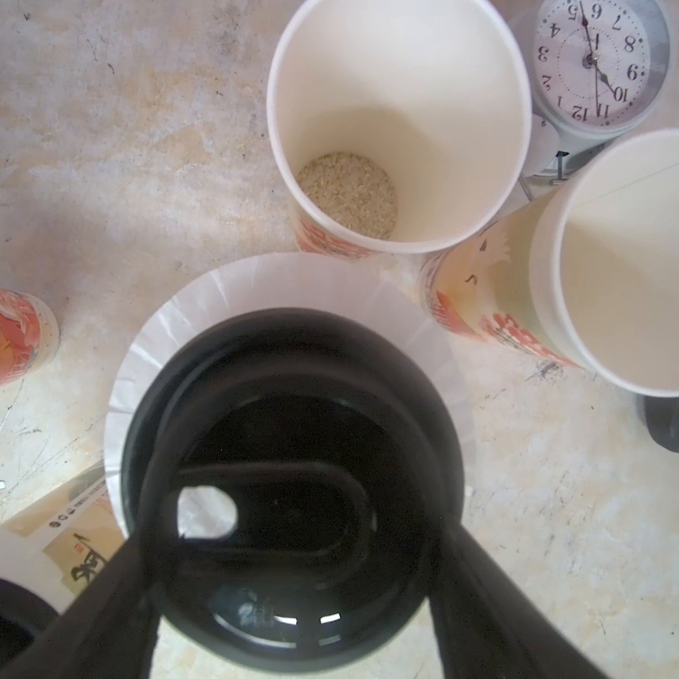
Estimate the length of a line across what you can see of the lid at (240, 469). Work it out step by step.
True size ≈ 7.9 cm
Edges: (131, 426), (433, 547)
Apparent size = √((433 − 131)² + (547 − 426)²) = 325 px
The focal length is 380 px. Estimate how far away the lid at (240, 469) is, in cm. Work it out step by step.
Depth = focal length × true size / apparent size = 380 × 7.9 / 325 = 9.2 cm
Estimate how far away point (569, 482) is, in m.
0.31
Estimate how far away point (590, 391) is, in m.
0.31
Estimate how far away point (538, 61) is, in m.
0.26
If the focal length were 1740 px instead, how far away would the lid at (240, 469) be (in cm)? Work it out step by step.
Depth = focal length × true size / apparent size = 1740 × 7.9 / 325 = 42.3 cm
